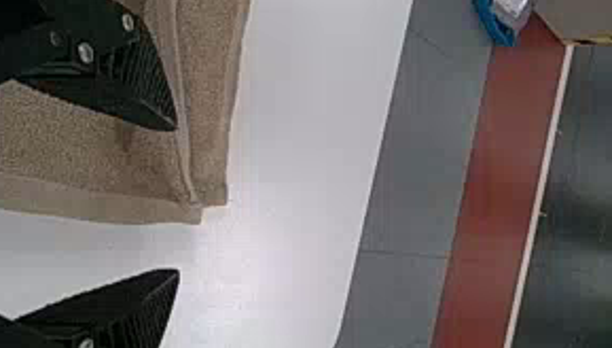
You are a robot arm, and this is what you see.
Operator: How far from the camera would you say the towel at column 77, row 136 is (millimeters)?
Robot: 253 mm
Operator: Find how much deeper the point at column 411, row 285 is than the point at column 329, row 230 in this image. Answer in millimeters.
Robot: 1487 mm
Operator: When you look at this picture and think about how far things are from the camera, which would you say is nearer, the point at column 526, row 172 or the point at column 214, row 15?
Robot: The point at column 214, row 15
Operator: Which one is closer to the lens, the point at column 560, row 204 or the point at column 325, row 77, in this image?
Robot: The point at column 325, row 77
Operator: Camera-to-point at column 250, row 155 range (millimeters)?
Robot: 340 mm
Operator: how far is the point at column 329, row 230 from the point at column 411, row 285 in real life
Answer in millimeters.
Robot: 1602 mm
